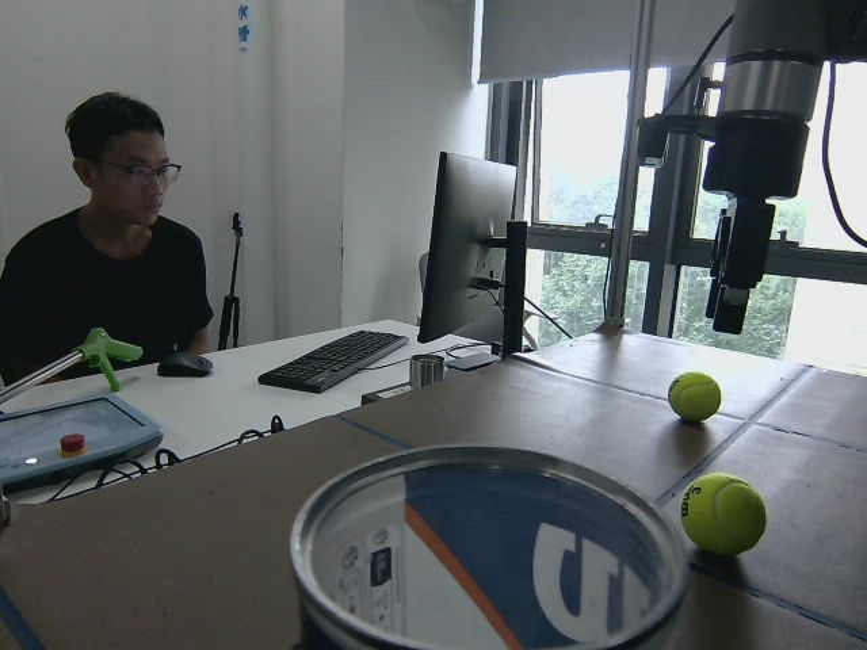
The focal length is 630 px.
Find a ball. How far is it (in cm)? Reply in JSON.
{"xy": [724, 517], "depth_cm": 51.2}
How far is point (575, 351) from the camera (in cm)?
120.1
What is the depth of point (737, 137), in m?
0.43
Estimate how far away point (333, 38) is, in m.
2.33
